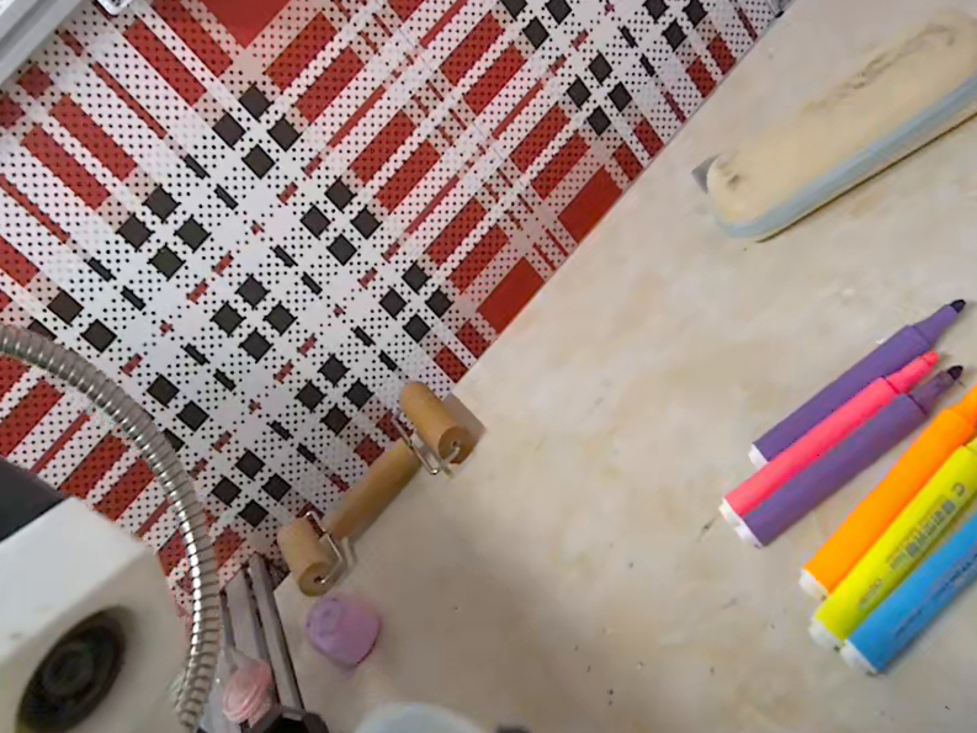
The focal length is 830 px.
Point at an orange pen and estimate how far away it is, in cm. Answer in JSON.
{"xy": [951, 429], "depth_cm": 36.1}
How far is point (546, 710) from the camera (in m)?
0.427
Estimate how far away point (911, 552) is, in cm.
34.2
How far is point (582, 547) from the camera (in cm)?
48.5
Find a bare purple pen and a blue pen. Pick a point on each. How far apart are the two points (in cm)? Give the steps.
Bare purple pen: at (819, 479), depth ≈ 39.4 cm
Blue pen: at (959, 562), depth ≈ 32.4 cm
Difference in the image plane ≈ 2.8 cm
Depth difference = 39.4 − 32.4 = 7.0 cm
Total distance = √(difference in the image plane² + depth difference²) = √(2.8² + 7.0²) = 7.5 cm
